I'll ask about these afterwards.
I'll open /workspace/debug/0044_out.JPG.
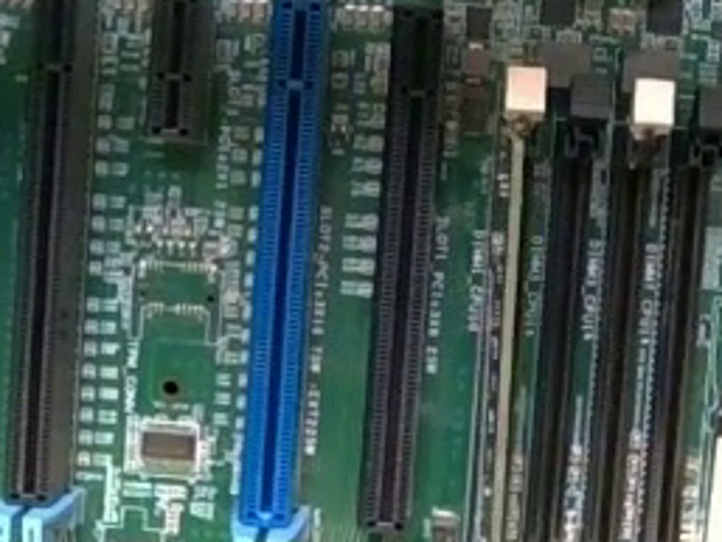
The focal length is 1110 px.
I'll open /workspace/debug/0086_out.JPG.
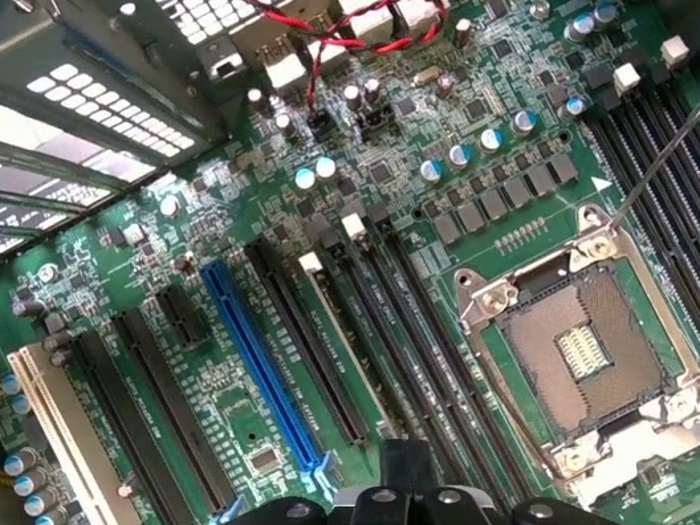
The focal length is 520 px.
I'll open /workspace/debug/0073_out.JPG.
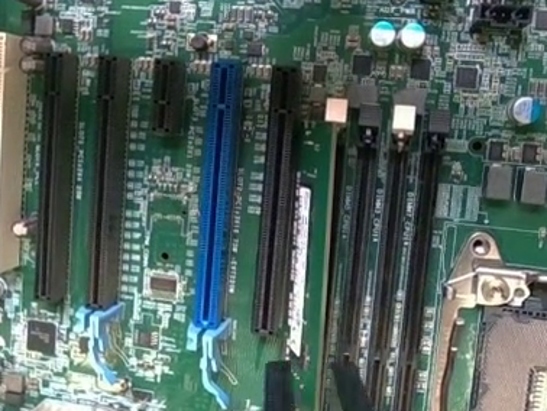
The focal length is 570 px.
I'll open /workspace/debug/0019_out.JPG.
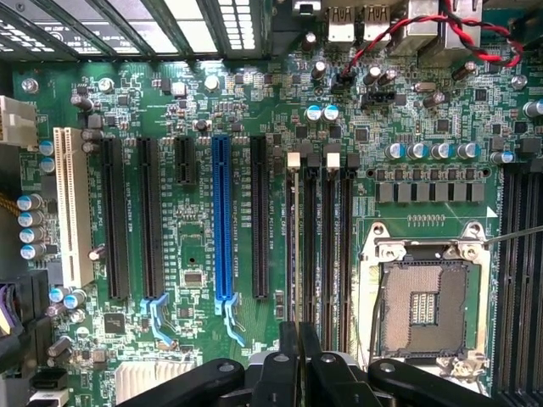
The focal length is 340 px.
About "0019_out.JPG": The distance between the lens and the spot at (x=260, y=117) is 7.4 inches.
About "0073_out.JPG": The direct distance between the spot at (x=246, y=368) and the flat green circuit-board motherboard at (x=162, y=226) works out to 2.3 inches.
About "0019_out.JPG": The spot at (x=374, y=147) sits 7.5 inches from the camera.
